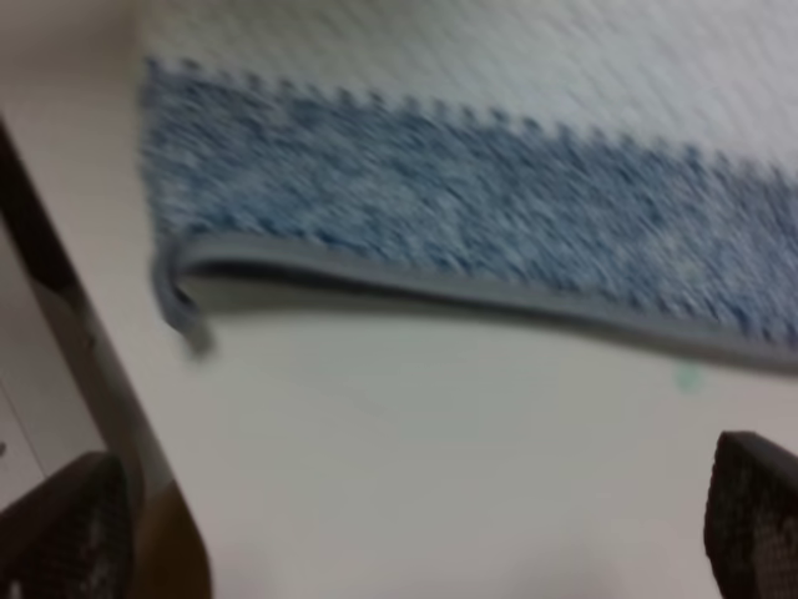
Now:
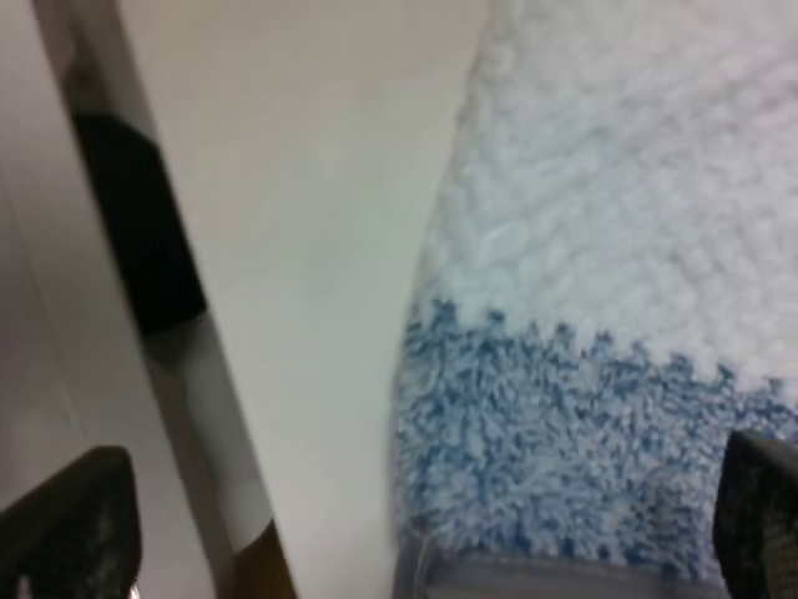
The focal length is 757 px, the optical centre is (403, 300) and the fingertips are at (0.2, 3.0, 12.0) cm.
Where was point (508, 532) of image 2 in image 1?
[220, 215]
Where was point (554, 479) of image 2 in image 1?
[258, 185]
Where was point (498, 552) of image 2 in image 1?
[212, 227]
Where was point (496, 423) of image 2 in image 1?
[208, 147]
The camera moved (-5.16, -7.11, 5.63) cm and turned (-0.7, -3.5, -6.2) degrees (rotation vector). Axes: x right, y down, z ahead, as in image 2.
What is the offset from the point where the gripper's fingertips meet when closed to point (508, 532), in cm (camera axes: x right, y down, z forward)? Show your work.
Match in image 1: (220, 215)
Lens distortion: small
Corrected for the turn = (220, 215) rotated by (0.7, 3.5, 6.2) degrees = (279, 190)
Parallax in y = 190 - 532 = -342 px
Pixels from centre = 190 - 300 = -110 px
Depth = (focal length * move down - pixels from centre * move ahead) / parallax = (757 * (-7.11) - (-110) * 5.63) / (-342) = (-5382.27 - (-619.3)) / (-342) = -4762.97 / (-342) = 13.9 cm
Right of the camera = (x - centre x) * depth / focal length = (508 - 403) * 13.9 / 757 = 1.9 cm
Down from the camera = (y - centre y) * depth / focal length = (532 - 300) * 13.9 / 757 = 4.3 cm
Offset = (right, down, depth) - fingertips = (1.9, 4.3, 13.9) - (0.2, 3.0, 12.0) = (1.7, 1.3, 1.9) cm
Between the fingers? no
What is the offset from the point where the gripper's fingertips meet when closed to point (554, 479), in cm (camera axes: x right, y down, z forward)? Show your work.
Match in image 1: (258, 185)
Lens distortion: small
Corrected for the turn = (258, 185) rotated by (0.7, 3.5, 6.2) degrees = (319, 164)
Parallax in y = 164 - 479 = -315 px
Pixels from centre = 164 - 300 = -136 px
Depth = (focal length * move down - pixels from centre * move ahead) / parallax = (757 * (-7.11) - (-136) * 5.63) / (-315) = (-5382.27 - (-765.68)) / (-315) = -4616.59 / (-315) = 14.7 cm
Right of the camera = (x - centre x) * depth / focal length = (554 - 403) * 14.7 / 757 = 2.9 cm
Down from the camera = (y - centre y) * depth / focal length = (479 - 300) * 14.7 / 757 = 3.5 cm
Offset = (right, down, depth) - fingertips = (2.9, 3.5, 14.7) - (0.2, 3.0, 12.0) = (2.7, 0.5, 2.7) cm
Between the fingers? no
